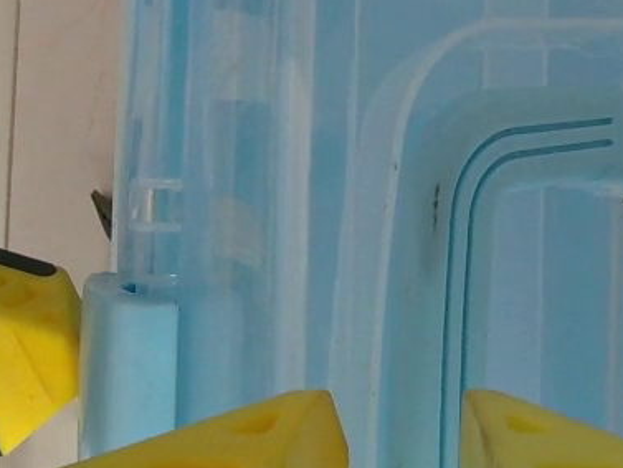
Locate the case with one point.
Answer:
[233, 43]

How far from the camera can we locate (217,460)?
0.244 ft

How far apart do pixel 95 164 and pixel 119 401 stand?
42.5 cm

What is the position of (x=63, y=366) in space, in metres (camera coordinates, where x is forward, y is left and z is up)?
(0.177, 0.064, -0.034)

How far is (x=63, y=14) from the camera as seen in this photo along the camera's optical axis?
59.9cm

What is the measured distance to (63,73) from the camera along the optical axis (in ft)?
1.960

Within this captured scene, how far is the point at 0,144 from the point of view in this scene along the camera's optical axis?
0.736m

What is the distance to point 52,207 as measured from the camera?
616mm

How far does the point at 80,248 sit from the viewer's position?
56.5 centimetres

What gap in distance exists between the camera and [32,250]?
65.3 centimetres

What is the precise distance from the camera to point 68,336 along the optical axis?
0.174 m

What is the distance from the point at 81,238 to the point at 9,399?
385 mm

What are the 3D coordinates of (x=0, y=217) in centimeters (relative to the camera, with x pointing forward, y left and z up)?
(74.4, 33.7, 1.9)
